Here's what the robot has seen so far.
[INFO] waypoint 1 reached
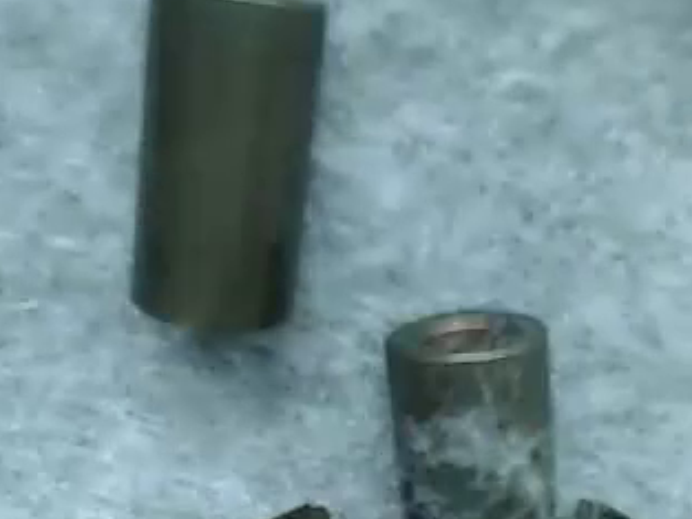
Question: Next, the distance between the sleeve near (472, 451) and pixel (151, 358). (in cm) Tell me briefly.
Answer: About 4.3cm.

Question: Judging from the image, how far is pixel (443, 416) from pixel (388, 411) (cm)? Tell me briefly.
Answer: Around 1.7cm, point to point.

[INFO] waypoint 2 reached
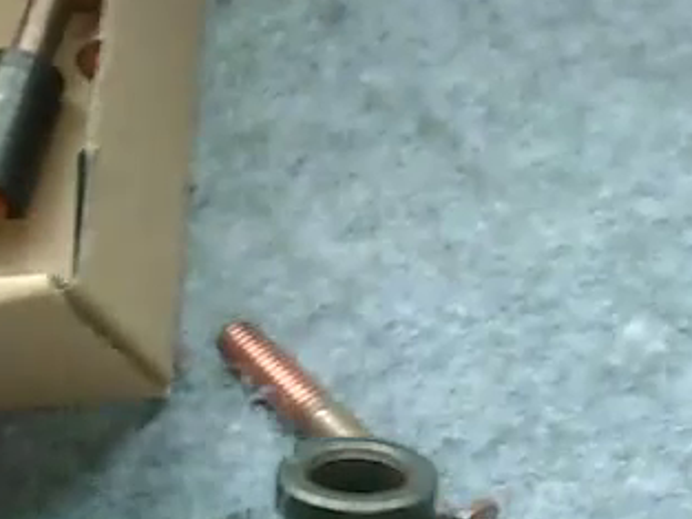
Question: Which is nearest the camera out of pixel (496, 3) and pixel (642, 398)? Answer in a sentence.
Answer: I'd say pixel (642, 398).

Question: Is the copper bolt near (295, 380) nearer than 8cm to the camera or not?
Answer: no

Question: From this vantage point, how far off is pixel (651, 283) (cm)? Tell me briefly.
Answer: 19.6cm from the camera.

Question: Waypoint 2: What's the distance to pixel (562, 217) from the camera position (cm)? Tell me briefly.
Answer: Looks like 20.7cm.

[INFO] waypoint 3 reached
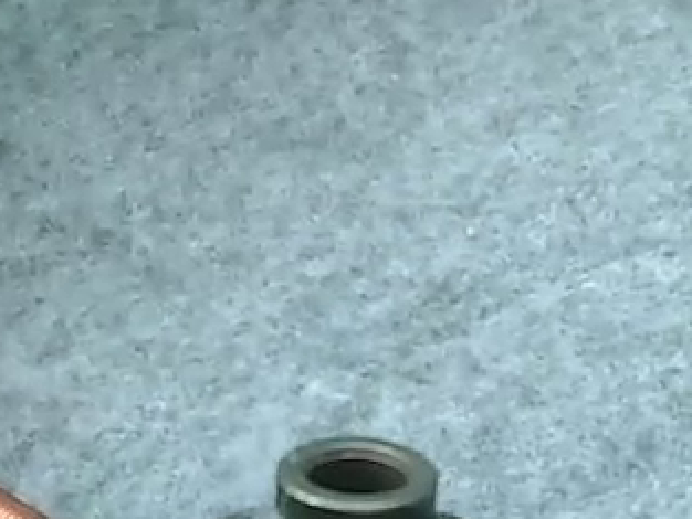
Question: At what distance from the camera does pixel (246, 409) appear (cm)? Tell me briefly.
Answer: 20.5cm from the camera.

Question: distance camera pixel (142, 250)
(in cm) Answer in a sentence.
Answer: The depth is 22.9cm.

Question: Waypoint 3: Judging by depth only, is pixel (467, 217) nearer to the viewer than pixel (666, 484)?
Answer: no

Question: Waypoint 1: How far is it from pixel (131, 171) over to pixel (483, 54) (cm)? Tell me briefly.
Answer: Around 4.2cm.

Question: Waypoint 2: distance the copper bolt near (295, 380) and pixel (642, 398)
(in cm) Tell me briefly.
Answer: Straight line: 6.7cm.

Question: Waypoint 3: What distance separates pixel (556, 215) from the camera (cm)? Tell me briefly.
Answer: Close to 21.0cm.

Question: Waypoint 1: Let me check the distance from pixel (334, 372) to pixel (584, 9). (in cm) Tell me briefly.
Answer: Estimated: 4.9cm.

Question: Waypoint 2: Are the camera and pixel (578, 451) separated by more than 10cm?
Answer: yes

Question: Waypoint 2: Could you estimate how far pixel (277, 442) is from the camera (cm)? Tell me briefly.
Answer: Depth: 19.9cm.

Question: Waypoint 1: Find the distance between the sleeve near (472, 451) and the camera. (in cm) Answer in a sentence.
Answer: I'd say 10.4cm.

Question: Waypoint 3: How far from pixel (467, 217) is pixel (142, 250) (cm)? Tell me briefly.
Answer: Somewhere around 7.4cm.

